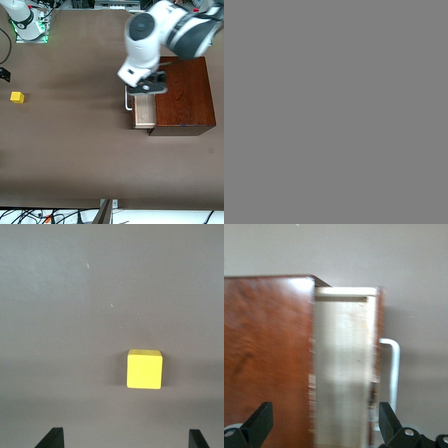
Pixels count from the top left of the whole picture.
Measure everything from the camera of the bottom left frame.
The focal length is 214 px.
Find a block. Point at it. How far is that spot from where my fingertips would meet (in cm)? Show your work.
Where the fingertips would meet: pixel (128, 434), depth ≈ 16.4 cm
Block: pixel (144, 369), depth ≈ 30.2 cm
Forward = object depth - fingertip depth = 30.2 - 16.4 = 13.8 cm
Right of the fingertips ≈ 1.3 cm
Down from the fingertips ≈ -4.2 cm
Distance = √(forward² + right² + down²) = √(13.8² + 1.3² + (-4.2)²) = 14.5 cm
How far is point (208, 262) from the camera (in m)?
0.320
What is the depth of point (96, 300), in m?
0.333
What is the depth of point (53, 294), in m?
0.331
